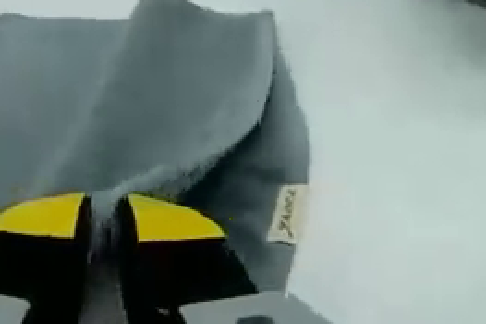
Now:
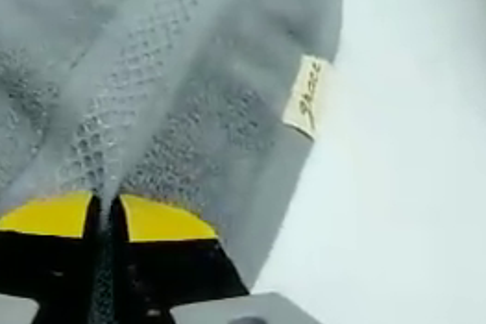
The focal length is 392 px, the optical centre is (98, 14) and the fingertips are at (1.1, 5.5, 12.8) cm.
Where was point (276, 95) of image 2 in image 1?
[257, 225]
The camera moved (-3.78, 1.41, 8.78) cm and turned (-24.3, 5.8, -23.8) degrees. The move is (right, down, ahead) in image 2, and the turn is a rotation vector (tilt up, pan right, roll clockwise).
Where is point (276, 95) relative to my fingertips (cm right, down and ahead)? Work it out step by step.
Match in image 1: (257, 225)
Lens distortion: noticeable, but triangulation still works here
Without the rotation = (257, 225) rotated by (24.3, -5.8, 23.8) degrees = (144, 73)
Parallax in x = 144 - 276 = -132 px
Pixels from centre = 144 - 98 = 46 px
Depth = (focal length * move right - pixels from centre * move ahead) / parallax = (392 * (-3.78) - 46 * 8.78) / (-132) = (-1481.76 - 403.88) / (-132) = -1885.64 / (-132) = 14.3 cm
Right of the camera: about 7.2 cm
Down from the camera: about 3.2 cm
Offset = (right, down, depth) - fingertips = (7.2, 3.2, 14.3) - (1.1, 5.5, 12.8) = (6.1, -2.3, 1.5) cm
Is that point where the fingertips would close? no
